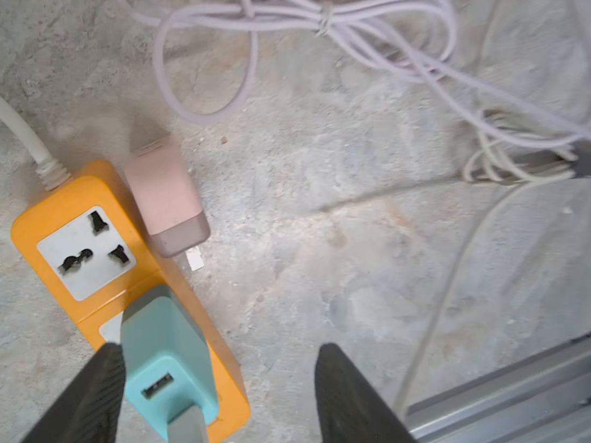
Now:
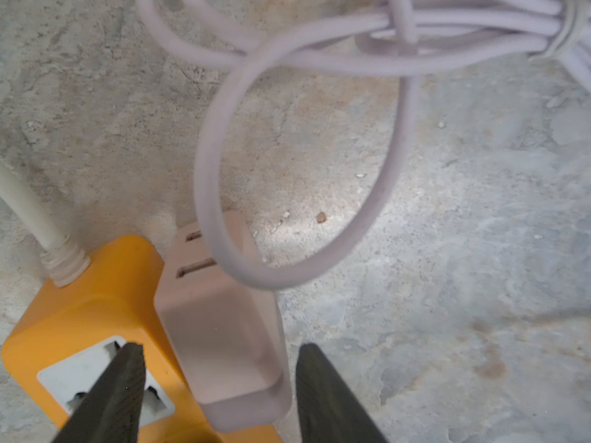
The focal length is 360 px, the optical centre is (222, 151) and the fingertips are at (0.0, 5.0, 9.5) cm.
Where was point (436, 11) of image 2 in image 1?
[263, 6]
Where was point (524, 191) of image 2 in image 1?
[334, 117]
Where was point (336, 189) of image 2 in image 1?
[230, 121]
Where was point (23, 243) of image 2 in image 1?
[16, 172]
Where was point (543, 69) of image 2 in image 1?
[330, 45]
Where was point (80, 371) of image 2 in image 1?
[70, 237]
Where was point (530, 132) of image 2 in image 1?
[330, 81]
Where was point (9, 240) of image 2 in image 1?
[5, 171]
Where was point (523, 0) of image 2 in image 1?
[303, 2]
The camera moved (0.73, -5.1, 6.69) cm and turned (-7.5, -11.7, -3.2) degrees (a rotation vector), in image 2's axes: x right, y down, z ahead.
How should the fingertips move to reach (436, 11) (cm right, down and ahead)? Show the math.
Same point in image 1: (263, 6)
Lens distortion: small
Without the rotation = (263, 6) rotated by (7.5, 11.7, 3.2) degrees = (357, -56)
Parallax in x = 357 - 436 = -79 px
Pixels from centre = 357 - 222 = 135 px
Depth = (focal length * move right - pixels from centre * move ahead) / parallax = (360 * 0.73 - 135 * 6.69) / (-79) = (262.8 - 903.15) / (-79) = -640.35 / (-79) = 8.1 cm
Right of the camera: about 4.8 cm
Down from the camera: about -3.0 cm
From the fingertips = (right, down, depth) - fingertips = (4.8, -3.0, 8.1) - (0.0, 5.0, 9.5) = (4.8, -8.0, -1.4) cm
Between the fingers? no
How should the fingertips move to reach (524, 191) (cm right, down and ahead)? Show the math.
Same point in image 1: (334, 117)
Lens distortion: small
Without the rotation = (334, 117) rotated by (7.5, 11.7, 3.2) degrees = (428, 72)
Parallax in y = 72 - 191 = -119 px
Pixels from centre = 72 - 151 = -79 px
Depth = (focal length * move down - pixels from centre * move ahead) / parallax = (360 * (-5.1) - (-79) * 6.69) / (-119) = (-1836 - (-528.51)) / (-119) = -1307.49 / (-119) = 11.0 cm
Right of the camera = (x - centre x) * depth / focal length = (524 - 222) * 11.0 / 360 = 9.2 cm
Down from the camera = (y - centre y) * depth / focal length = (191 - 151) * 11.0 / 360 = 1.2 cm
From the fingertips = (right, down, depth) - fingertips = (9.2, 1.2, 11.0) - (0.0, 5.0, 9.5) = (9.2, -3.8, 1.5) cm
Between the fingers? no
